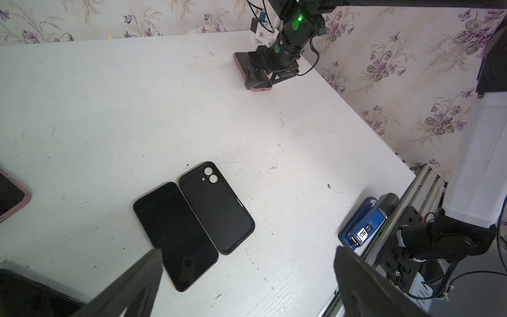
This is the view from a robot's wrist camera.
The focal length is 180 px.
Teleop check — nudging the hand 7.7 cm forward, would it still be short of the empty black case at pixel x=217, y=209? (yes/no)

Yes.

If the gripper moves 23 cm in the direction it points, is it still short of the bare black phone, or not? (yes/no)

No.

how far is the empty black case off the gripper centerline, left or right? [centimeters] Round it.

6 to the left

The bare black phone: left or right of the hand?

left

